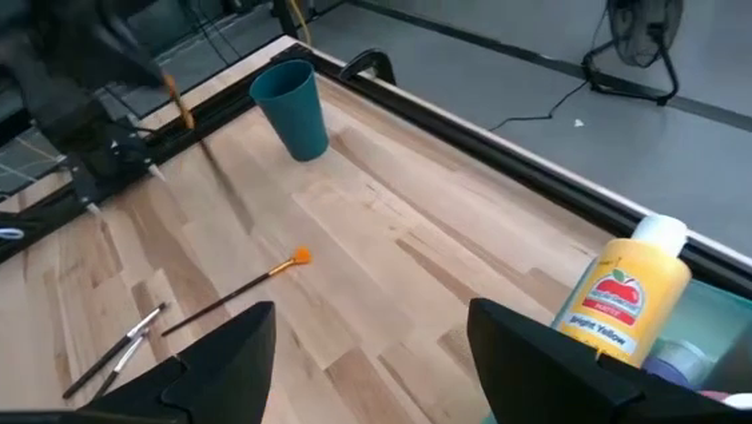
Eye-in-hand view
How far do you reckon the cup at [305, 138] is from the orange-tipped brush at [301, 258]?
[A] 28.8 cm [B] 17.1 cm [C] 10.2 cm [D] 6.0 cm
B
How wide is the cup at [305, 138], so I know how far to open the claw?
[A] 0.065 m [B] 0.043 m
A
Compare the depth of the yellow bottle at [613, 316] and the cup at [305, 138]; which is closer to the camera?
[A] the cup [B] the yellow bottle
B
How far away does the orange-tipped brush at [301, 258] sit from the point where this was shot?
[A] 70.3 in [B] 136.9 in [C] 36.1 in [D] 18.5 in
D
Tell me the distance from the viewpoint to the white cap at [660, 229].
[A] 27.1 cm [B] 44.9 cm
A
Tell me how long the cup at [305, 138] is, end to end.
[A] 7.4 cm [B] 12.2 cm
B
